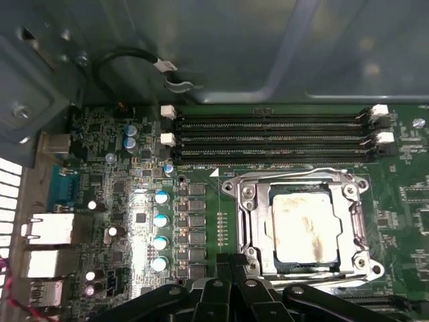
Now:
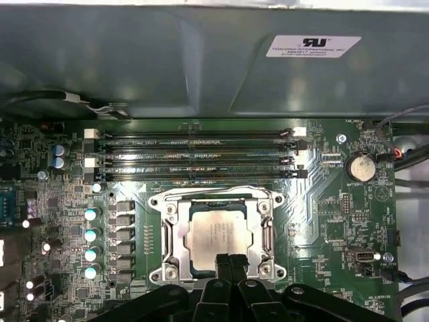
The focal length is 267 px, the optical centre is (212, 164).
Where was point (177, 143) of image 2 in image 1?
[252, 125]
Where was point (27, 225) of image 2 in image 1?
[93, 206]
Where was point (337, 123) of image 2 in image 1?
[410, 108]
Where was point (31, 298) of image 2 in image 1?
[90, 292]
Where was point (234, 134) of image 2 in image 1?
[308, 118]
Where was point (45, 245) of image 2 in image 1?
[111, 229]
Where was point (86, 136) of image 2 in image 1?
[162, 113]
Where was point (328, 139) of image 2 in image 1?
[405, 124]
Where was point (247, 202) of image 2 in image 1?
[330, 185]
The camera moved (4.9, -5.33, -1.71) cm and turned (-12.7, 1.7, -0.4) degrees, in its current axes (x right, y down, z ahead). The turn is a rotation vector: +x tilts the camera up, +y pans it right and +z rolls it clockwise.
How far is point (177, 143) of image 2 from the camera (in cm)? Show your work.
Same point in image 1: (252, 125)
Lens distortion: small
Without the rotation = (252, 125) rotated by (12.7, -1.7, 0.4) degrees = (247, 62)
Parallax in y = 62 − 143 = -81 px
Pixels from centre = 62 − 164 = -102 px
Depth = (focal length × move down − pixels from centre × move ahead) ÷ parallax = (267 × (-5.33) − (-102) × (-1.71)) ÷ (-81) = (-1423.11 − 174.42) ÷ (-81) = -1597.53 ÷ (-81) = 19.7 cm
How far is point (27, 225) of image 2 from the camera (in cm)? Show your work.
Same point in image 1: (93, 206)
Lens distortion: small
Without the rotation = (93, 206) rotated by (12.7, -1.7, 0.4) degrees = (84, 146)
Parallax in y = 146 − 225 = -79 px
Pixels from centre = 146 − 164 = -18 px
Depth = (focal length × move down − pixels from centre × move ahead) ÷ parallax = (267 × (-5.33) − (-18) × (-1.71)) ÷ (-79) = (-1423.11 − 30.78) ÷ (-79) = -1453.89 ÷ (-79) = 18.4 cm
